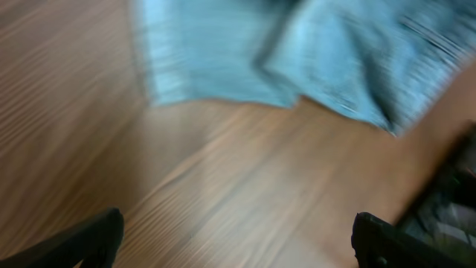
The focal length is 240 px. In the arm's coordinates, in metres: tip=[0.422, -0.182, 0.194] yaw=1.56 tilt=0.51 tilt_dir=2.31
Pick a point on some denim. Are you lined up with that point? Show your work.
Denim: at (366, 55)
Going straight down, the gripper lands at: (172, 144)
Offset right in the image ≈ 0.292 m
Offset up in the image ≈ 0.123 m
Image right, in the arm's axes = (cos(yaw), sin(yaw)) = (cos(1.56), sin(1.56)) = (0.011, 1.000)
Image up, in the arm's axes = (-sin(yaw), cos(yaw)) = (-1.000, 0.011)
Move = offset right × image right + offset up × image up = 0.292 × (0.011, 1.000) + 0.123 × (-1.000, 0.011) = (-0.120, 0.293) m
Target = tip + move = (0.422, -0.182) + (-0.120, 0.293) = (0.302, 0.111) m
Distance to move = √((-0.120)² + 0.293²) = 0.317 m
Lined up (within 0.02 m)? 0.317 ≥ 0.02, so no
